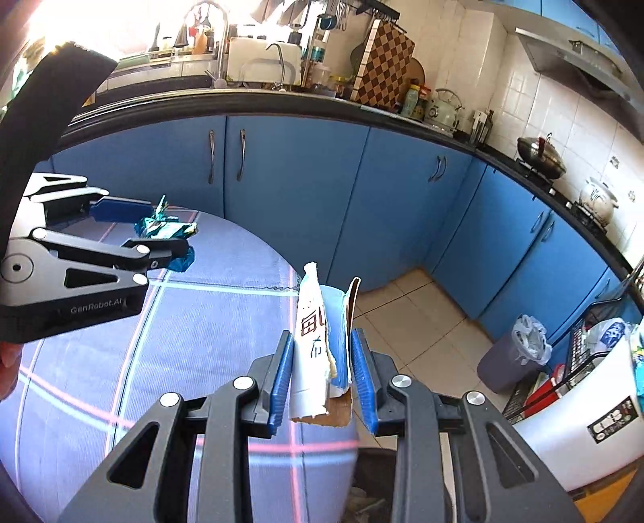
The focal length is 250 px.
Which one is closer to the lens, the spot at column 265, row 113 or the spot at column 421, row 333, in this image? The spot at column 265, row 113.
Need depth of the spot at column 411, row 436 from the camera. Give it in m. A rough figure will do. 0.05 meters.
I need to know which is nearer the camera, the spot at column 342, row 343 or the spot at column 229, row 241. The spot at column 342, row 343.
How far is the spot at column 419, row 101 from where the picture was taken? Give it in m. A rough figure will do. 1.12 meters.
